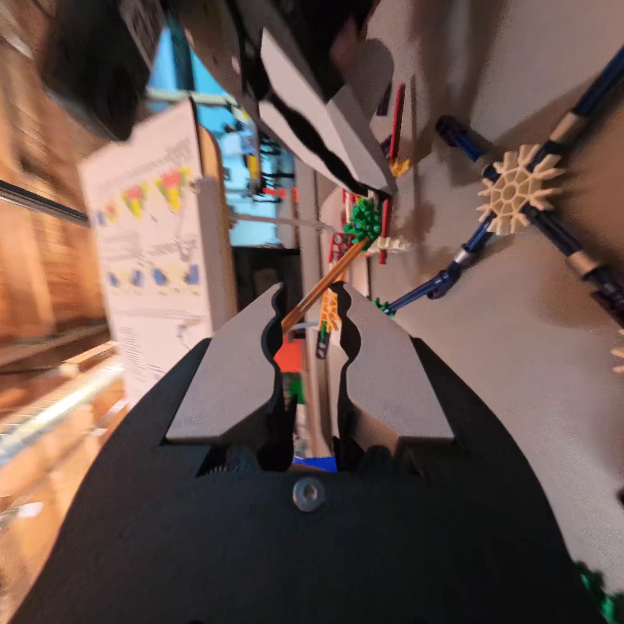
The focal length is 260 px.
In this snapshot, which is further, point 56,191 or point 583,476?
point 56,191

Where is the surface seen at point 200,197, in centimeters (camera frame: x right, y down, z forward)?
(-11.4, -11.7, 26.7)

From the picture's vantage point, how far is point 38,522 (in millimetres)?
2762

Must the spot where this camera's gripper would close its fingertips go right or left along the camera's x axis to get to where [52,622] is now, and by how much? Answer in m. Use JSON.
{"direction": "left", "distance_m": 0.037}

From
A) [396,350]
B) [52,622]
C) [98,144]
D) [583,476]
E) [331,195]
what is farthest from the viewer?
[98,144]

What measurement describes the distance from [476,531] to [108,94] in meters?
0.208

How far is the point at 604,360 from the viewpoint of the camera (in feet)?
0.332

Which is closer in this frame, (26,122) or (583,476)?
(583,476)

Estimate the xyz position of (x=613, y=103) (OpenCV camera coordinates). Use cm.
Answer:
(10.7, -7.4, 9.3)

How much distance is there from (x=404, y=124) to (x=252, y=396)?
23.7 centimetres

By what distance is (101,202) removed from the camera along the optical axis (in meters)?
0.401

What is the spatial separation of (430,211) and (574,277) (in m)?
0.101

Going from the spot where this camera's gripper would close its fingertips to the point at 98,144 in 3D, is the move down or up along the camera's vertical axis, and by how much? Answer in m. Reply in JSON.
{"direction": "up", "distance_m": 2.724}

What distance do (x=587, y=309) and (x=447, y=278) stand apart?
6.7cm

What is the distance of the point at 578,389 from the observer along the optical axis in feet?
0.361

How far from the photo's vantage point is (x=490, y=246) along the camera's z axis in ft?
0.472

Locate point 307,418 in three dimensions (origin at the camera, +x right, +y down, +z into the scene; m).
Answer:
(-0.030, 0.800, 1.961)

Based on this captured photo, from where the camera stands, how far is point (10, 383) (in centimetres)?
198.0

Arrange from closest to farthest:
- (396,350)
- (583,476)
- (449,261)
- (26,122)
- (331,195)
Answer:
(396,350) < (583,476) < (449,261) < (331,195) < (26,122)

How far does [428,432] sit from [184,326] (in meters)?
0.346

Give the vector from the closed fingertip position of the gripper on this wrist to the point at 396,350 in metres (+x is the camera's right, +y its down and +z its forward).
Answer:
(0.028, 0.028, -0.064)

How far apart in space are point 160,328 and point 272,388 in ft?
1.213

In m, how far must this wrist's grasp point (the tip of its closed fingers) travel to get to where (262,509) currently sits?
0.117

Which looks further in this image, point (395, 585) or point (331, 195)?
point (331, 195)

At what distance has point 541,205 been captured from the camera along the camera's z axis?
110 millimetres

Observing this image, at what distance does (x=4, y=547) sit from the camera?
2.386 meters

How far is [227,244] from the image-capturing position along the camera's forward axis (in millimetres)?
292
